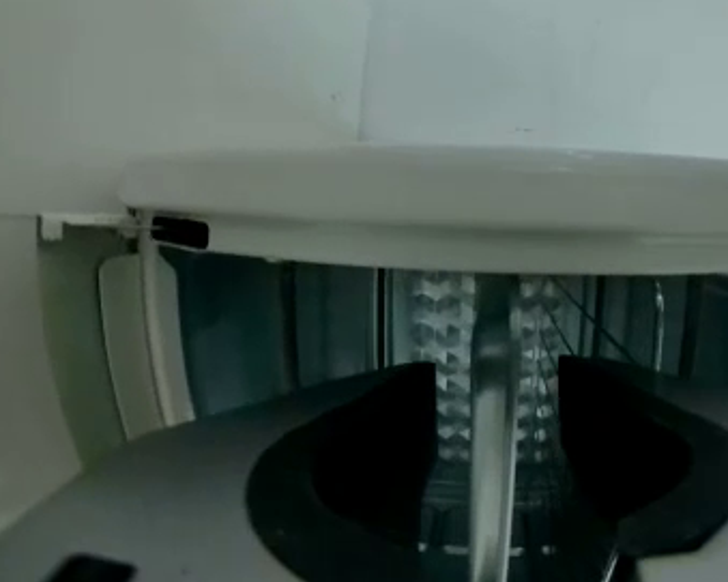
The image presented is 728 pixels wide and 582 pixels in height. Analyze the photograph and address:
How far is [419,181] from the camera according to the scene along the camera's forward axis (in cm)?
6.0

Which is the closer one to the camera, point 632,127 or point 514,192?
point 514,192

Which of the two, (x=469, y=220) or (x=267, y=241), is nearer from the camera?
(x=469, y=220)

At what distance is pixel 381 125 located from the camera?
290 mm

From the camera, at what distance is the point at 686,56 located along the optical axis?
156mm

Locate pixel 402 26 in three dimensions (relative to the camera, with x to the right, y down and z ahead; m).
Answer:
(0.018, -0.256, 0.256)

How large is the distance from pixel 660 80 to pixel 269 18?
1.147 ft

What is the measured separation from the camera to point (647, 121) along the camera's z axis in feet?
0.645

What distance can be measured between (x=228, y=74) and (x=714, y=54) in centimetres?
44.3

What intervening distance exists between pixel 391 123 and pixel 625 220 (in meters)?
0.281

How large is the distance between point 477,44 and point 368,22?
115 millimetres

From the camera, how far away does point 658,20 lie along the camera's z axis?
6.13 inches

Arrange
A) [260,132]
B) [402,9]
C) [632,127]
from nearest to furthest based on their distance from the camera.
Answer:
[260,132], [632,127], [402,9]

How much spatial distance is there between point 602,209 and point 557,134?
25.8 centimetres

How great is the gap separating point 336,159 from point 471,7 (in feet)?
1.015

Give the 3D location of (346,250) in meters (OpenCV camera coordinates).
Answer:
(-0.004, -0.009, 0.075)

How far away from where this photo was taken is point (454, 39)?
243 millimetres

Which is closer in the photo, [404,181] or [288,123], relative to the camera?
[404,181]

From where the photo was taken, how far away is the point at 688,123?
0.179 metres

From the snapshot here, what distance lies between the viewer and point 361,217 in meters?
0.068

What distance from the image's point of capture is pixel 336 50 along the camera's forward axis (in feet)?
0.743

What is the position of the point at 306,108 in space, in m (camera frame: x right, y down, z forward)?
(-0.048, -0.122, 0.212)

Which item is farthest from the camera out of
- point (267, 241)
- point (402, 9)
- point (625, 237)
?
point (402, 9)
